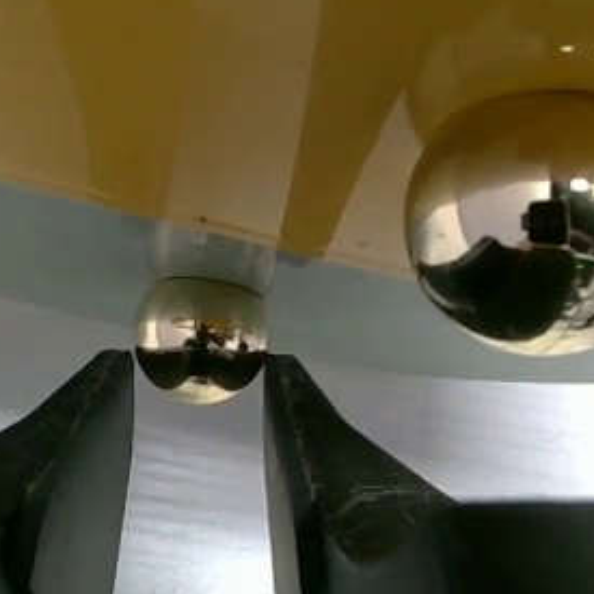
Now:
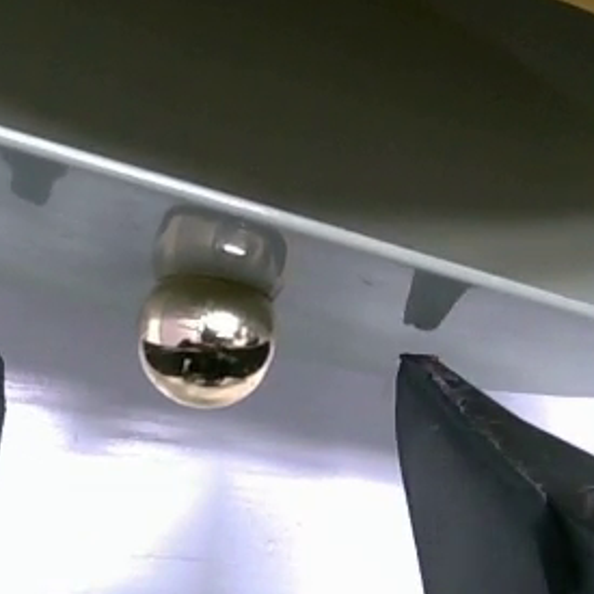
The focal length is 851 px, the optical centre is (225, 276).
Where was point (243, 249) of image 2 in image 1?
moved
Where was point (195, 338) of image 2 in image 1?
moved
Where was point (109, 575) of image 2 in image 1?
out of view
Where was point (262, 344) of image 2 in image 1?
moved
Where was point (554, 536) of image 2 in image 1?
on the gripper
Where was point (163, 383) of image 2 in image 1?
moved
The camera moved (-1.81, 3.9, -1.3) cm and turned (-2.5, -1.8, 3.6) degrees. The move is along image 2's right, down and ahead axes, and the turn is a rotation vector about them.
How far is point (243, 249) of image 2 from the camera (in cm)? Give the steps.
Same point in image 1: it moved, so can't triangulate
Depth: about 11.6 cm
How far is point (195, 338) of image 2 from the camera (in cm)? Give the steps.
Same point in image 1: it moved, so can't triangulate
Depth: about 13.2 cm
